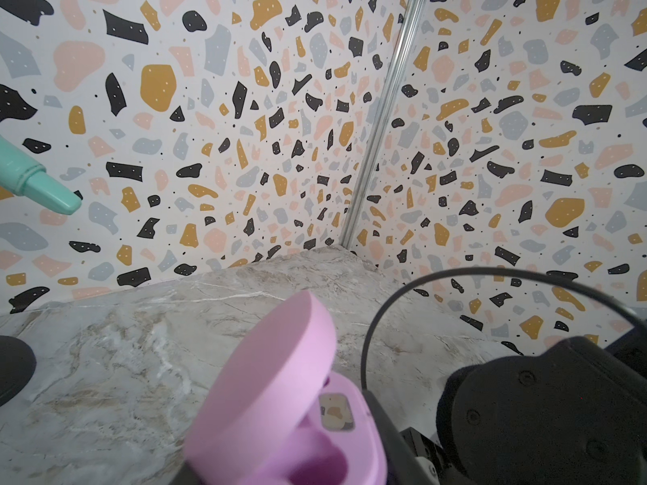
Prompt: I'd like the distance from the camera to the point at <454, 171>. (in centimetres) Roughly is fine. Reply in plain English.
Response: Relative to the camera, the point at <454, 171> sits at a depth of 76 centimetres.

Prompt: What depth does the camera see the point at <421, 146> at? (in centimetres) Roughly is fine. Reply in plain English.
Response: Along the camera's viewing axis, the point at <421, 146> is 80 centimetres out.

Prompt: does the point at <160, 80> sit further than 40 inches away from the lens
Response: no

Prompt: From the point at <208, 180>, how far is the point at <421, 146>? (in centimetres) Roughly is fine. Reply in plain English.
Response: The Euclidean distance from the point at <208, 180> to the point at <421, 146> measures 59 centimetres.

